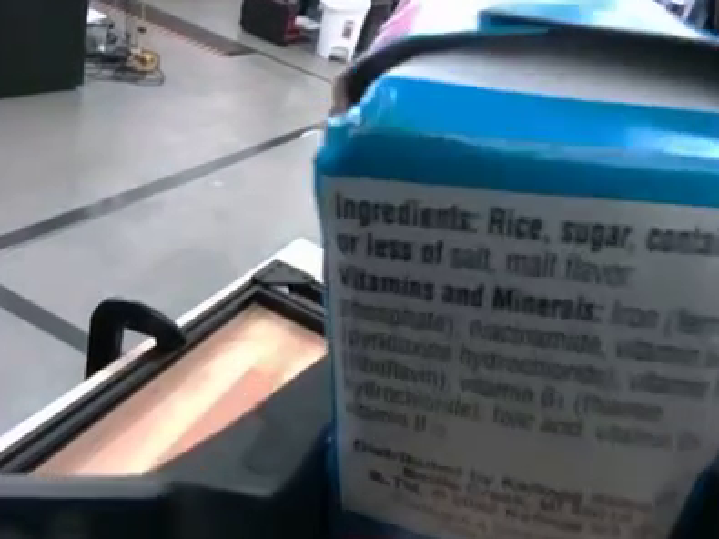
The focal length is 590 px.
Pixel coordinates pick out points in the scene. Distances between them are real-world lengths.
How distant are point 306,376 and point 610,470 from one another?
1.74 inches

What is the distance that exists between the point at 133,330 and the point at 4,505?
2.049 feet

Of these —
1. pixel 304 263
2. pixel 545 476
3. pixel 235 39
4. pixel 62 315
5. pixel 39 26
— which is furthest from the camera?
pixel 235 39

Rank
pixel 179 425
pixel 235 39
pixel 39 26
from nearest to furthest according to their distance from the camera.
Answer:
pixel 179 425, pixel 39 26, pixel 235 39

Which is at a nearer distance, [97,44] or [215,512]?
[215,512]

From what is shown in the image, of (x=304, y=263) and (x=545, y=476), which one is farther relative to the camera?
(x=304, y=263)

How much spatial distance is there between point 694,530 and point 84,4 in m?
4.00

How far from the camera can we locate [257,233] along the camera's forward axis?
107.31 inches

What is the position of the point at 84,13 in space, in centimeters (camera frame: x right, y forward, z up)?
(-152.8, 343.8, 143.5)

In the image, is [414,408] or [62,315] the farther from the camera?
[62,315]

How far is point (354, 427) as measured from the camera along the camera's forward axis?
0.07 m

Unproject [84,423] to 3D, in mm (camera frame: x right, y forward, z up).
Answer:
(-235, 537, -133)

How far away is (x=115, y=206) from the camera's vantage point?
261.4 centimetres

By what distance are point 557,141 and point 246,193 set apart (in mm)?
3064

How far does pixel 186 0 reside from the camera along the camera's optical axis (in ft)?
18.57

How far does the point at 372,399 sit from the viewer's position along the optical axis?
6.6 centimetres

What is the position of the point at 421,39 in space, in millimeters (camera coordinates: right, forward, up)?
(7, 61, 24)

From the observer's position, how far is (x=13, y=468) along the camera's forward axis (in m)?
0.48

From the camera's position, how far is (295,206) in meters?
3.07

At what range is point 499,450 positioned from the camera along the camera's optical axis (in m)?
0.06

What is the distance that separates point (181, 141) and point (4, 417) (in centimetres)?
208.4

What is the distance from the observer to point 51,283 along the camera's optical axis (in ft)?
6.86

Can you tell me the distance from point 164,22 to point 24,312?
403.4 centimetres
